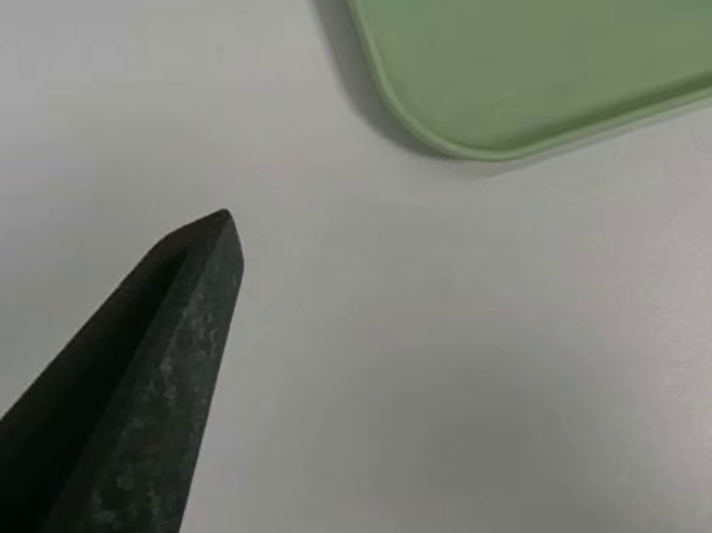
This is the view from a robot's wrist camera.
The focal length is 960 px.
Point (x=446, y=95) is at a depth of 28.0 centimeters.
The depth at point (x=5, y=69) is 26.5 centimeters.
In this image, the depth of point (x=540, y=14) is roughly 28.7 centimeters.
